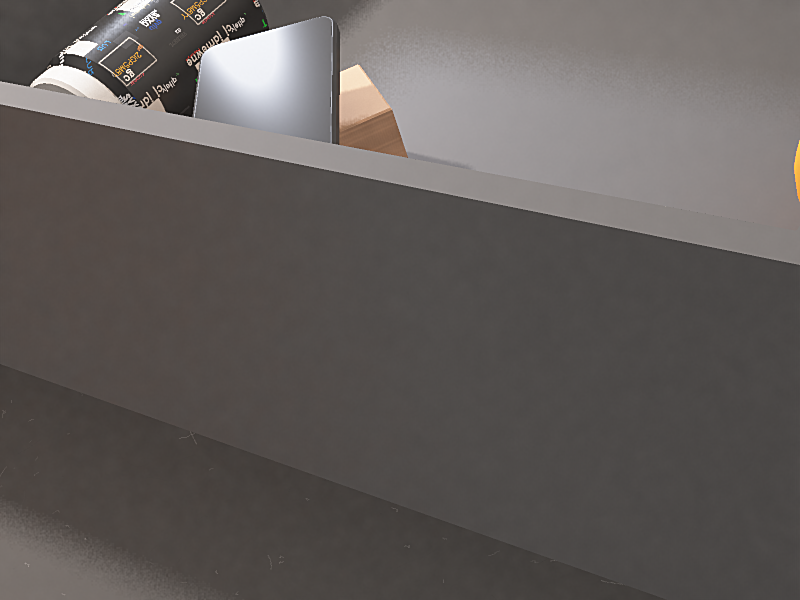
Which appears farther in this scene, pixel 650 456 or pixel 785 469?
pixel 650 456

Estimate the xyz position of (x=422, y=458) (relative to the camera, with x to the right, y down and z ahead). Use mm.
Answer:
(8, 58, 587)

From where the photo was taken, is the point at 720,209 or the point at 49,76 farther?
the point at 49,76

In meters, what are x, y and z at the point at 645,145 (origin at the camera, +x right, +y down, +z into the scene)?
(0.116, -0.073, 0.754)

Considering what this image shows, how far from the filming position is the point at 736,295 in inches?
16.87

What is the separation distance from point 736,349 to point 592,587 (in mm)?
153

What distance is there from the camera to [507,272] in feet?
1.580

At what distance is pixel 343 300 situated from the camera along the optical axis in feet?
1.794

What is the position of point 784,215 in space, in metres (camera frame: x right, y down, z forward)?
(0.166, -0.036, 0.687)

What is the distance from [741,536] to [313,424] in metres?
0.186

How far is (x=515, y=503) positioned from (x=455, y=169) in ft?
0.473

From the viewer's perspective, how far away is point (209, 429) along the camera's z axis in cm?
67.8

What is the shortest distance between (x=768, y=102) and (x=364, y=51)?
0.807 feet

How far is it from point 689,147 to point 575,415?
0.269m

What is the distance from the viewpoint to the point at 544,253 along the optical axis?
0.465 m

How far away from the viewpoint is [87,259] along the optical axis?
640 millimetres

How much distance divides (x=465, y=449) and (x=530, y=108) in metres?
0.287

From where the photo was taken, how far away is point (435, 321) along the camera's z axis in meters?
0.522

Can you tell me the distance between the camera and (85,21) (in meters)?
0.954

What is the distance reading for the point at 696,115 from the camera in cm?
76.1

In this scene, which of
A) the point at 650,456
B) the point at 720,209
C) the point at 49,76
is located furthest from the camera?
the point at 49,76

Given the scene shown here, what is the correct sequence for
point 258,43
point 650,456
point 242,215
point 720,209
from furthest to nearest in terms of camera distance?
1. point 258,43
2. point 720,209
3. point 242,215
4. point 650,456
